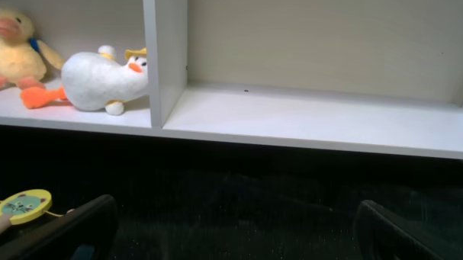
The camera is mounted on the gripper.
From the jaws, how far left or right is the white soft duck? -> left by 0.206 m
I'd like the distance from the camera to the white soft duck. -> 0.348 m
